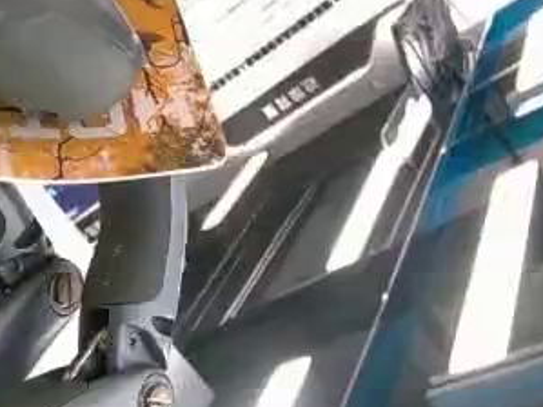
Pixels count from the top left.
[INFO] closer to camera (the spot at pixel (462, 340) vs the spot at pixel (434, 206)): The spot at pixel (462, 340)
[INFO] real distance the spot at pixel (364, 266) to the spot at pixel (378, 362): 1.28 m
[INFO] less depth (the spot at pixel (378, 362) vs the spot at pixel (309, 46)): The spot at pixel (378, 362)
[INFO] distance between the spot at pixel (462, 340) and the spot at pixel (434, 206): 1.11 m
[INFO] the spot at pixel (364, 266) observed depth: 4.19 m
